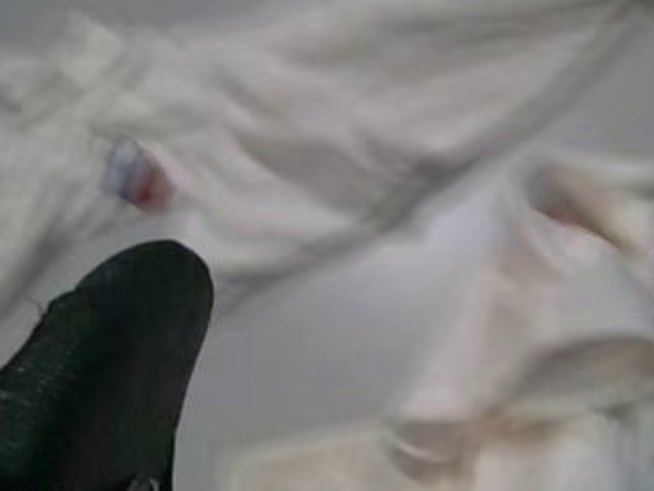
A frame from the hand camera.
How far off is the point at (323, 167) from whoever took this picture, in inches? It's 13.6 inches away.
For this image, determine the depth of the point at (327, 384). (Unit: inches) That's 11.8 inches.
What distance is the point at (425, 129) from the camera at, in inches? Depth: 12.8 inches.
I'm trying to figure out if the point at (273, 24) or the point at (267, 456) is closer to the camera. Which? The nearer one is the point at (267, 456).
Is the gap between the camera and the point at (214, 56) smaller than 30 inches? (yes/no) Yes.
